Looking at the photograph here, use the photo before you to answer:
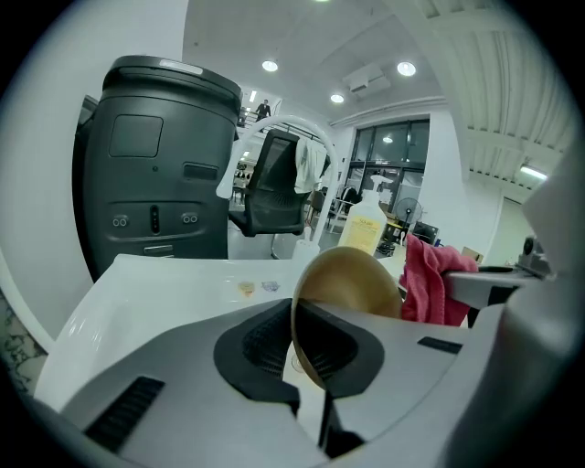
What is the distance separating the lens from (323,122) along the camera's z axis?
538.7cm

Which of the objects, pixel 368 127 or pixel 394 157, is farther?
pixel 368 127

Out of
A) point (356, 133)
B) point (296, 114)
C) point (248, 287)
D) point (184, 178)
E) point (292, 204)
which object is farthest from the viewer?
point (356, 133)

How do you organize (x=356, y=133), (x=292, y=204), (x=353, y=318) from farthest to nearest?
(x=356, y=133) > (x=292, y=204) > (x=353, y=318)

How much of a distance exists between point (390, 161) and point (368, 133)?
6.284 ft

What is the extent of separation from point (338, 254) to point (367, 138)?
24.498 feet

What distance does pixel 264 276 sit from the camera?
1.079ft

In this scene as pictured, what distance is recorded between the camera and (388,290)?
0.124 meters

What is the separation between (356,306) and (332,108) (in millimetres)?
7555

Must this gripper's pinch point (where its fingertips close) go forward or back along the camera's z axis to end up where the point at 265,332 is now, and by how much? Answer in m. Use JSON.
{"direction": "back", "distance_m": 0.039}

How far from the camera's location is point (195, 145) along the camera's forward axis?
1.159ft

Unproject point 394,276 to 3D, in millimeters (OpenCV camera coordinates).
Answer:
(445, 191, 507)

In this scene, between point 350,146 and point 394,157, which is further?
point 350,146

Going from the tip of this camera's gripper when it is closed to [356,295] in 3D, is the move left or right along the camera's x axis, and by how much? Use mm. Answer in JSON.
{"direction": "right", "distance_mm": 61}

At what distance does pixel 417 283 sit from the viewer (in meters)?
0.118

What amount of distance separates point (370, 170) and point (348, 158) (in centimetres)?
133.7

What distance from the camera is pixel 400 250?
0.628 meters

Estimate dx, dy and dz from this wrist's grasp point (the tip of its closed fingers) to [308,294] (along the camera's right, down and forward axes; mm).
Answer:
(8, 5, 13)

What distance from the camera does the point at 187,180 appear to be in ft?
1.243

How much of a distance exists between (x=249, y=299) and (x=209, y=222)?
37.3cm

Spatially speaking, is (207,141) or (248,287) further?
(207,141)

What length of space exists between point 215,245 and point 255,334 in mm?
574

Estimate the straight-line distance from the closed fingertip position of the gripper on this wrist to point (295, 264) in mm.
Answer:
206

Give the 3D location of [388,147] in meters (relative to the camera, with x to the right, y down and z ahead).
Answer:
(3.862, -3.430, 4.392)

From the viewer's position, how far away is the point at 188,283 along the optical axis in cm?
23.9

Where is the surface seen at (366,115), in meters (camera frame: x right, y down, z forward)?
(3.182, -5.041, 4.463)

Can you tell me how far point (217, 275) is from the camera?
0.281 metres
